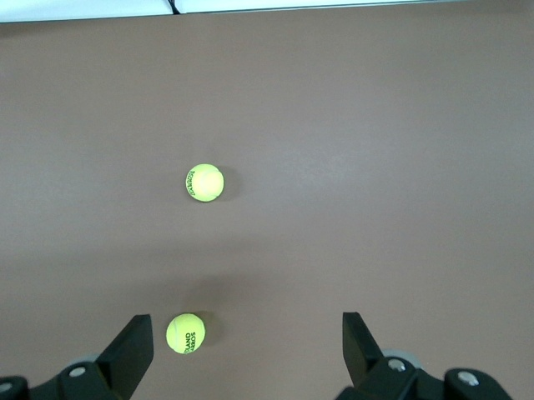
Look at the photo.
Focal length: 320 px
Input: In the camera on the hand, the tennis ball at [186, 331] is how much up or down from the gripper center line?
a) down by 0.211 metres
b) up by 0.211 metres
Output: a) down by 0.211 metres
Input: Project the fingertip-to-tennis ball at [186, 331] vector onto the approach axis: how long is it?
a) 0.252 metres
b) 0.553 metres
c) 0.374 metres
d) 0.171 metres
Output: c) 0.374 metres
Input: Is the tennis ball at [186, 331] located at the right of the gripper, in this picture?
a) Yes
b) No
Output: b) No
